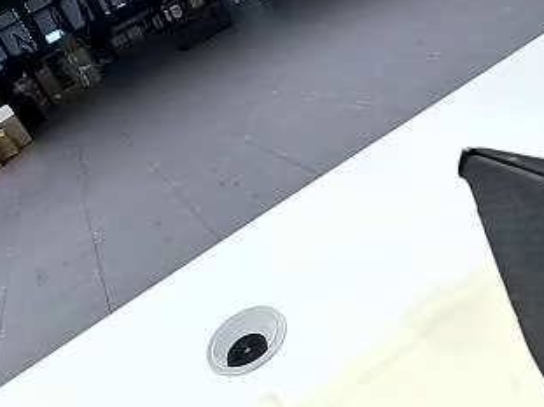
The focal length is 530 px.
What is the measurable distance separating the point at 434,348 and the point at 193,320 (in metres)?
0.22

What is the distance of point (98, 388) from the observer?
0.46 m

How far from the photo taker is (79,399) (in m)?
0.46

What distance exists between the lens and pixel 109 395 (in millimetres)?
443

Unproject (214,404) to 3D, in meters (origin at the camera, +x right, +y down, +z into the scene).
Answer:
(-0.041, 0.138, 0.380)

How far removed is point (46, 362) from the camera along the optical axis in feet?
1.78

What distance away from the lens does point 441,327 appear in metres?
0.35

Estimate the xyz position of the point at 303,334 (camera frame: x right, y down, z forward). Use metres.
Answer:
(0.022, 0.096, 0.403)

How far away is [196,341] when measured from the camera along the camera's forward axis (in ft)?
1.49

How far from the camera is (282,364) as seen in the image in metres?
0.39

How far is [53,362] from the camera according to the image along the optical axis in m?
0.54

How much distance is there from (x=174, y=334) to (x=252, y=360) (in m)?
0.11

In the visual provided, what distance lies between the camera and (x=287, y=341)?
1.326ft

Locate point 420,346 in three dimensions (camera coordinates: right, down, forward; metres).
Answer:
(0.091, 0.087, 0.343)
